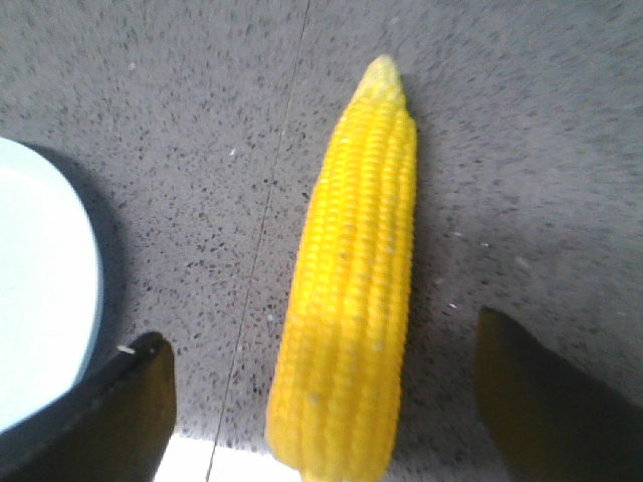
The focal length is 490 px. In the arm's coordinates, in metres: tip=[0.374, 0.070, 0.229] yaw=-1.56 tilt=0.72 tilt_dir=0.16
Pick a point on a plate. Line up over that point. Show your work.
Plate: at (50, 260)
Going straight down, the gripper lands at: (354, 379)
Gap right in the picture ≈ -0.152 m
Gap up in the picture ≈ 0.064 m
Picture right, in the arm's axes = (cos(yaw), sin(yaw)) = (cos(-1.56), sin(-1.56)) = (0.011, -1.000)
Picture up, in the arm's axes = (-sin(yaw), cos(yaw)) = (1.000, 0.011)
Move = gap right × picture right + gap up × picture up = -0.152 × (0.011, -1.000) + 0.064 × (1.000, 0.011) = (0.062, 0.153) m
Goal = tip + move = (0.374, 0.070) + (0.062, 0.153) = (0.436, 0.223) m
Length of the move = √(0.062² + 0.153²) = 0.165 m
Lined up before the move (within 0.02 m)? 0.165 ≥ 0.02, so no
